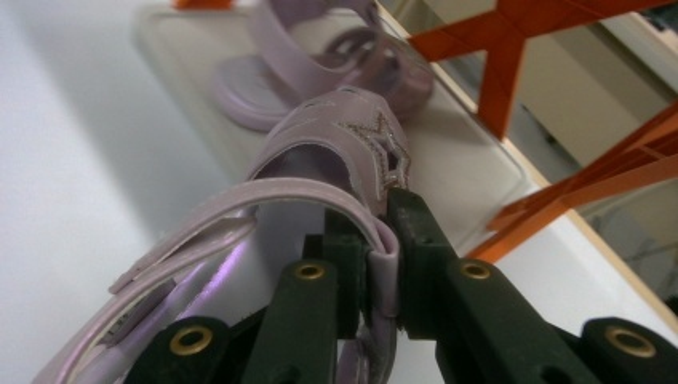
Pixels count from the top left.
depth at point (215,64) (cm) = 21.7
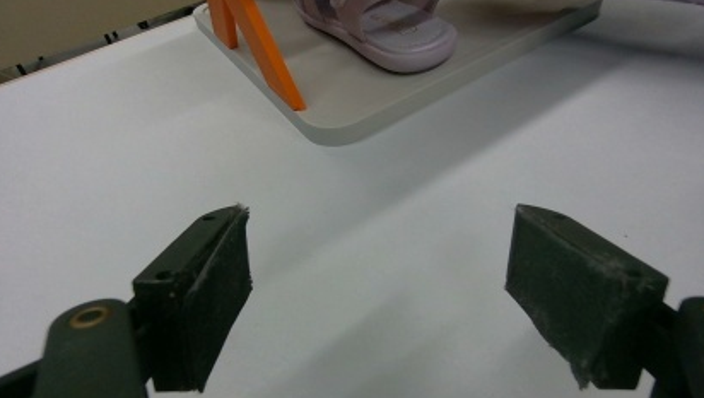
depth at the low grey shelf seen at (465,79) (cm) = 22.5
